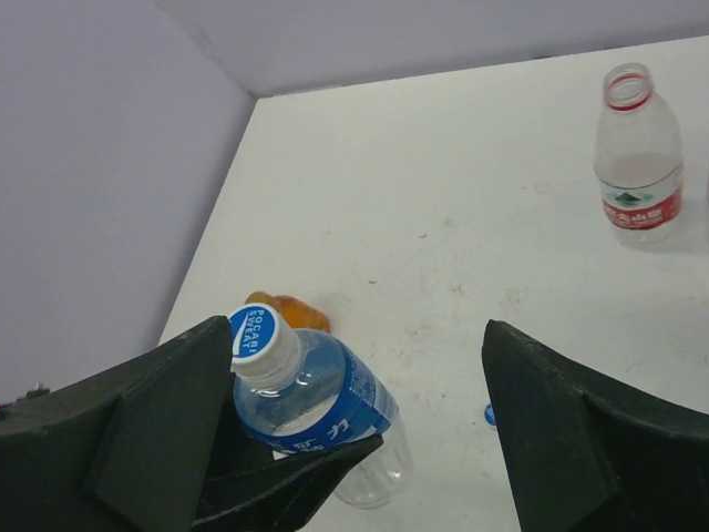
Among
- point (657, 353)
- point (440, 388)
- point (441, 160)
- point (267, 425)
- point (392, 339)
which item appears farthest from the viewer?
point (441, 160)

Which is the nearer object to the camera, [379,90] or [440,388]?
[440,388]

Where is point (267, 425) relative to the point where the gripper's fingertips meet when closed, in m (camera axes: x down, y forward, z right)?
(0.056, 0.075, -0.041)

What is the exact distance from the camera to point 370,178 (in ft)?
2.415

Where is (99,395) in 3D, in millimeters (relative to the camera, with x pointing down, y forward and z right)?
(23, 85, -45)

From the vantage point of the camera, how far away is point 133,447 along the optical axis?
0.087 m

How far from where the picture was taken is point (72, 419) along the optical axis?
71 millimetres

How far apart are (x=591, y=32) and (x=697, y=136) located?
7.53 inches

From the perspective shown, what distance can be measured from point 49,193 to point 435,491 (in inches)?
26.05

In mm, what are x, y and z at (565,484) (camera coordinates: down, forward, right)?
(41, 88, 39)

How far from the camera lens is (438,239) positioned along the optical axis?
631mm

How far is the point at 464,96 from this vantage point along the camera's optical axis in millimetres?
702

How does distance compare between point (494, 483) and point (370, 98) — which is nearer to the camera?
point (494, 483)

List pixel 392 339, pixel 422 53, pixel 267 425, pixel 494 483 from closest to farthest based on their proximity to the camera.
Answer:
1. pixel 267 425
2. pixel 494 483
3. pixel 392 339
4. pixel 422 53

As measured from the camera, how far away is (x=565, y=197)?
56.2cm

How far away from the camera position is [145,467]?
9.2 cm

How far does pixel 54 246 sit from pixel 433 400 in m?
0.587

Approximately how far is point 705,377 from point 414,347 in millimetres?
294

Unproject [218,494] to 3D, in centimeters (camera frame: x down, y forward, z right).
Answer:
(11.2, 23.6, -6.6)

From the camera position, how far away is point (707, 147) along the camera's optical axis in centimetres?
50.0

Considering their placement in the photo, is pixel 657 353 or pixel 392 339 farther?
pixel 392 339

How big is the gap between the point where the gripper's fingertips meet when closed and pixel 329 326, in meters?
0.523

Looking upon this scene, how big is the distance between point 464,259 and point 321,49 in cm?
43.7

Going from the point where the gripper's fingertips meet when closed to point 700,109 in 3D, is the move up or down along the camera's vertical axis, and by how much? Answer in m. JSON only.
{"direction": "up", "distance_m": 0.192}

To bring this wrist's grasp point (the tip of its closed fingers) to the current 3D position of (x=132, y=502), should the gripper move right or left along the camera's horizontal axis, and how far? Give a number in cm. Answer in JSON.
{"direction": "left", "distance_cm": 4.0}

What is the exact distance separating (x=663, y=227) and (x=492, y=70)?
357 millimetres

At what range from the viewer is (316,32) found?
75.2 cm
